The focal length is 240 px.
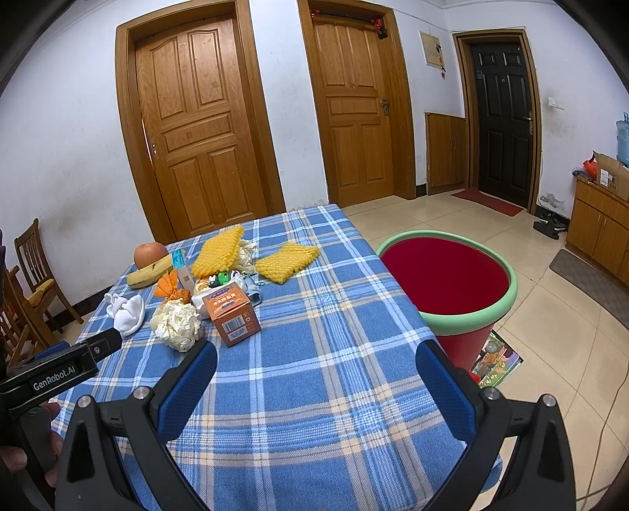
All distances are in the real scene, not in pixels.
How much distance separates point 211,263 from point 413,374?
28.0cm

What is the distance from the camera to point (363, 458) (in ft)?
0.434

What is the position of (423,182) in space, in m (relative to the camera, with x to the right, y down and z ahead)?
(1.123, -0.942, 2.205)

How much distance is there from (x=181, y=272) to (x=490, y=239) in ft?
5.987

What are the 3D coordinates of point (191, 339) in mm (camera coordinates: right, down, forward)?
(-134, 72, 230)

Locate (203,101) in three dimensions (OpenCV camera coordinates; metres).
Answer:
(-0.819, -1.263, 1.296)

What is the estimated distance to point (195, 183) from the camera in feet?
5.225

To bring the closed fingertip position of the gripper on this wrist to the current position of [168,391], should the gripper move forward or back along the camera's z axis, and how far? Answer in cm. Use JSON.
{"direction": "back", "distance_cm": 6.2}

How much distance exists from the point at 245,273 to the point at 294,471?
0.273 meters

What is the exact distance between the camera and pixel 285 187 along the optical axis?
5.496 ft

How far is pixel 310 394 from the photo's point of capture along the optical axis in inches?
7.32

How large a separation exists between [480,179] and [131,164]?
3457 millimetres

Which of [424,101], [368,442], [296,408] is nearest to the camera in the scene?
[368,442]

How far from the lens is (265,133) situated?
142.0cm

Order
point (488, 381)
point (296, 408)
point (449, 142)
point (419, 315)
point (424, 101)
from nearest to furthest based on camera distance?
point (296, 408) → point (419, 315) → point (488, 381) → point (424, 101) → point (449, 142)

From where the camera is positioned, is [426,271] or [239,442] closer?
[239,442]

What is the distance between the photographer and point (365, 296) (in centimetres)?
27.9

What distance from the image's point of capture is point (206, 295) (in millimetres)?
278

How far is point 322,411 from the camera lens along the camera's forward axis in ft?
0.561

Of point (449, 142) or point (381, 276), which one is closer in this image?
point (381, 276)

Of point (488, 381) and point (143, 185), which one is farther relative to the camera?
point (143, 185)

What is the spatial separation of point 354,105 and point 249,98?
926 millimetres

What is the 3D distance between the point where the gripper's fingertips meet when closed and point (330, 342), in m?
0.108

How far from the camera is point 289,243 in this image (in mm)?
381

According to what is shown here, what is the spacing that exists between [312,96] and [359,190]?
1.011 m

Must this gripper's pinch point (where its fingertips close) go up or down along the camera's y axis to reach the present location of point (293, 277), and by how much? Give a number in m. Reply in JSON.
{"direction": "up", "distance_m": 0.030}

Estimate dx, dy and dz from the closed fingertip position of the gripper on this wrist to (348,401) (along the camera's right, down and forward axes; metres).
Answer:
(0.026, 0.068, 0.046)
